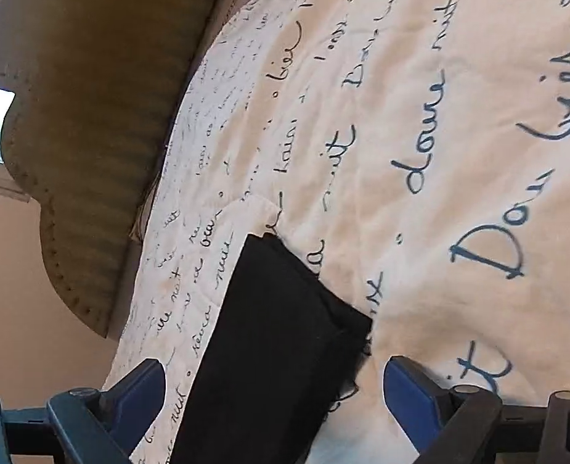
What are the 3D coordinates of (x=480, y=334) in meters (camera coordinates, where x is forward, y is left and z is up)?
(0.125, -0.058, -0.029)

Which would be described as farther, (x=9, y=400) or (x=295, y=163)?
(x=9, y=400)

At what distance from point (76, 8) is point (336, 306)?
1567mm

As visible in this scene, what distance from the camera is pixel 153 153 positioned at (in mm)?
1507

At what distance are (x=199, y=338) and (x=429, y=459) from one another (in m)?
0.304

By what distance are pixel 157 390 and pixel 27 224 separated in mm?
1570

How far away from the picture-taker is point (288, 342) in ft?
0.696

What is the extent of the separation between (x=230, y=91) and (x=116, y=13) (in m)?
1.154

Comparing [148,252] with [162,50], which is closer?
[148,252]

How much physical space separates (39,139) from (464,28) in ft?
4.950

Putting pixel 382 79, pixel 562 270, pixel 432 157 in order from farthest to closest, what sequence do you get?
pixel 382 79 → pixel 432 157 → pixel 562 270

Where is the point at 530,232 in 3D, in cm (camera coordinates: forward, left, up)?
(11.6, -6.9, 0.1)

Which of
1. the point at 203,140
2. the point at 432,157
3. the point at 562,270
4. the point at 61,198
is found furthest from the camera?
the point at 61,198

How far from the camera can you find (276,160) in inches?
12.07

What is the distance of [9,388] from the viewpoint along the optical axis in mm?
1473

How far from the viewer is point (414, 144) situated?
178 mm

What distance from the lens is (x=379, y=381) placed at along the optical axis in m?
0.159

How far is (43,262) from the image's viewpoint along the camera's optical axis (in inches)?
57.41

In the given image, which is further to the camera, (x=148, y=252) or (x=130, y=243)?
(x=130, y=243)

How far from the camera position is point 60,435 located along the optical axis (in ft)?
0.232

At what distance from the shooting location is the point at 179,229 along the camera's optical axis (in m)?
0.535

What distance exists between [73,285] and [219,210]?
1.283 m

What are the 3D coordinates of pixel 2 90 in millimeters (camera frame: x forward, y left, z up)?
(1293, 942, 492)
